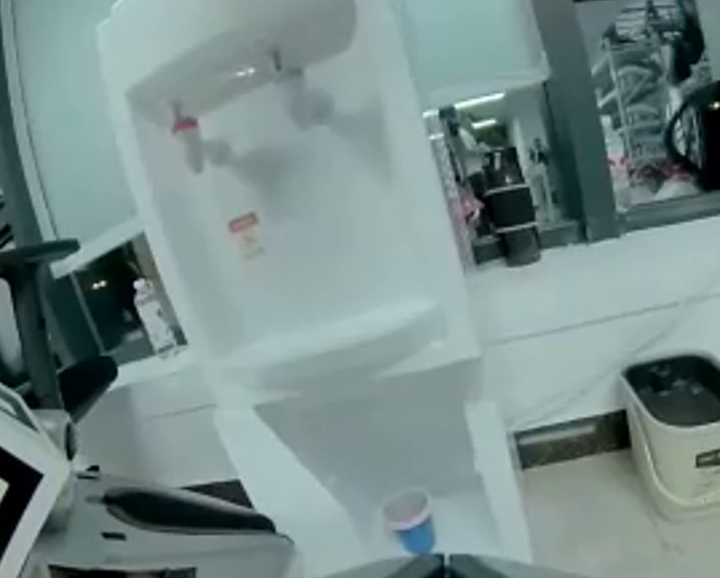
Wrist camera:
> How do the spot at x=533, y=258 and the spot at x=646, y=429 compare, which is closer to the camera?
the spot at x=646, y=429
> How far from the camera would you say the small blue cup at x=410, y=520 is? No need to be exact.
501 mm
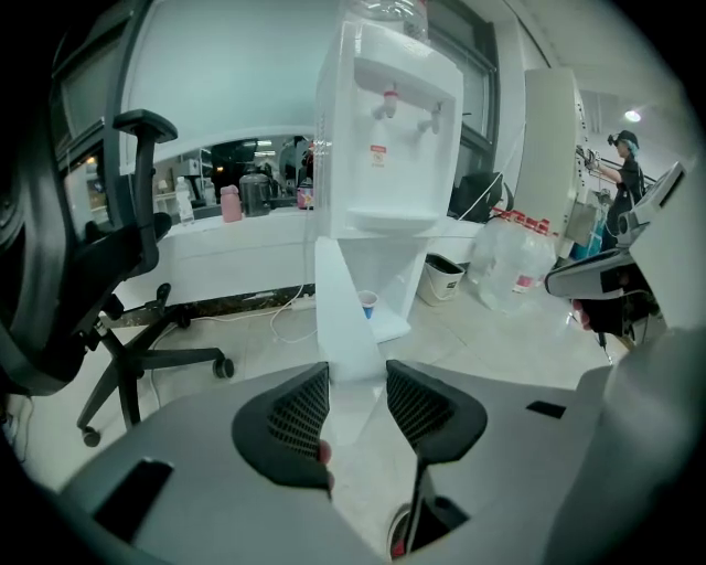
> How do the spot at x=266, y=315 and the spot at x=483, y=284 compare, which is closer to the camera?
the spot at x=266, y=315
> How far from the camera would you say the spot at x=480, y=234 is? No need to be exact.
914 mm
